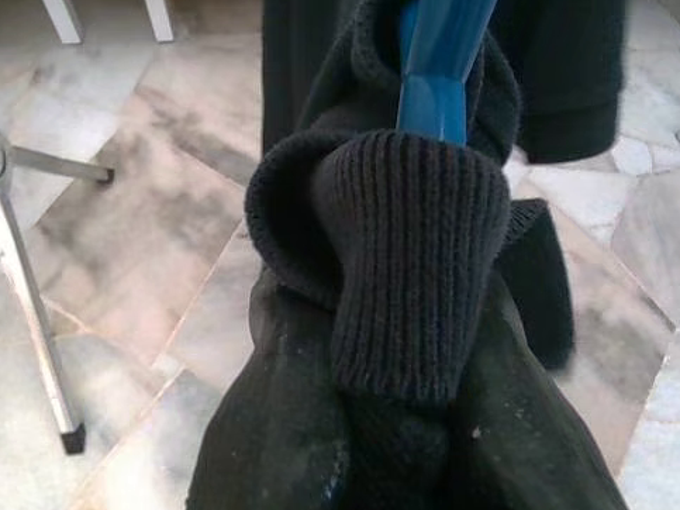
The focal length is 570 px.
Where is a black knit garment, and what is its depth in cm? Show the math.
Pixel: (411, 207)
Endpoints: (372, 394), (422, 136)
Apparent size = sqrt((422 - 372)^2 + (394 - 136)^2) = 263 px
Physical size ≈ 2.7 cm
Distance = focal length * physical size / apparent size = 570 * 2.7 / 263 = 5.9 cm
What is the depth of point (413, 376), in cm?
5.9
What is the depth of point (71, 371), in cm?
74.7
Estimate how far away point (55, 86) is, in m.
1.038
